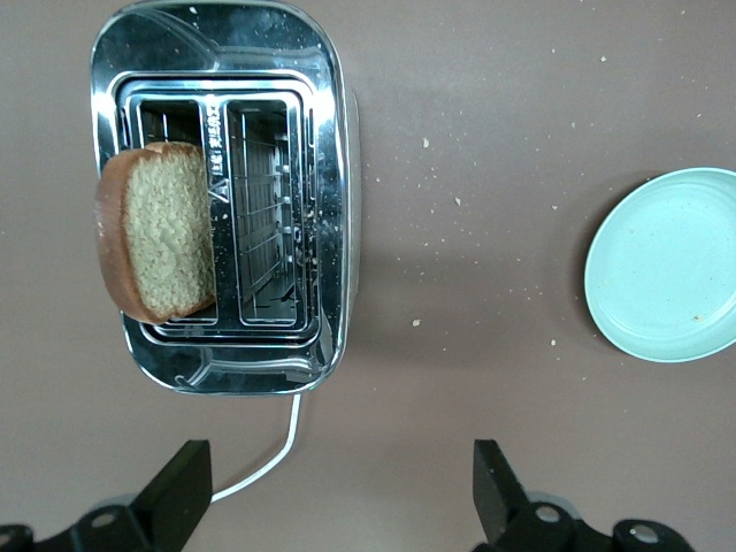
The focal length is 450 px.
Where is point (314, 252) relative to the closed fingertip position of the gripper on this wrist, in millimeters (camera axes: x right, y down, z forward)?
(-25, -80, 113)

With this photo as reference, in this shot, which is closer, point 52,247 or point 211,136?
point 211,136

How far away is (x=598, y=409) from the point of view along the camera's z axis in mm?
503

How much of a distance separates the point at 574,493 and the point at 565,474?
3.1 cm

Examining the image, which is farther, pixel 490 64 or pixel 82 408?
pixel 82 408

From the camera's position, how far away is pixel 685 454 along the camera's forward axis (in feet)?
1.694

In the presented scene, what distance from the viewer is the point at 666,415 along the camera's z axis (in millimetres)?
504

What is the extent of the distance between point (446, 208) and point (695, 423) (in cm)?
38.2

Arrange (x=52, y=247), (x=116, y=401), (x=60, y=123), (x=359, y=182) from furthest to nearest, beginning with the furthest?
(x=116, y=401)
(x=52, y=247)
(x=60, y=123)
(x=359, y=182)

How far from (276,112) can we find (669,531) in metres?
0.262

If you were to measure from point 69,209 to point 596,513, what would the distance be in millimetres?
689

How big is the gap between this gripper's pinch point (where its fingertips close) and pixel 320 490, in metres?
0.419

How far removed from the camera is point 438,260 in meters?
0.462

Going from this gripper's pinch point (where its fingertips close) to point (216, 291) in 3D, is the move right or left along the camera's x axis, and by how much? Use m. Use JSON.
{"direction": "left", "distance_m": 0.089}

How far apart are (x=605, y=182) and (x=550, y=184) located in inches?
2.16

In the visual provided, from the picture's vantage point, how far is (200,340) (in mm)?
292

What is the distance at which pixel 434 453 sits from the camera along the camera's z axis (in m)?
0.519

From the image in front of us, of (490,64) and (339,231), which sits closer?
(339,231)

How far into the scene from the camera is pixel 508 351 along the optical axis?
1.593 ft

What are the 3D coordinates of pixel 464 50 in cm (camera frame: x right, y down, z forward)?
(8.6, -21.5, 41.2)

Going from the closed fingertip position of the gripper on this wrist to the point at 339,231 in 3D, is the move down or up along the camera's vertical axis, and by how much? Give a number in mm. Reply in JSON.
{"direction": "up", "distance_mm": 93}

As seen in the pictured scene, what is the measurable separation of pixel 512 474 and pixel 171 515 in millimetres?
95

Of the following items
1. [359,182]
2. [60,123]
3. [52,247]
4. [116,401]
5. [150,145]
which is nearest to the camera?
[150,145]

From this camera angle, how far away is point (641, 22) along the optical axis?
405 mm

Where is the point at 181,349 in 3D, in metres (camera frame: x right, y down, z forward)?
(-0.126, 0.045, 0.293)

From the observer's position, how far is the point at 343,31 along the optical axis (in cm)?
41.0

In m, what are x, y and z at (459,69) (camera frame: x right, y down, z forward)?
(0.082, -0.199, 0.416)
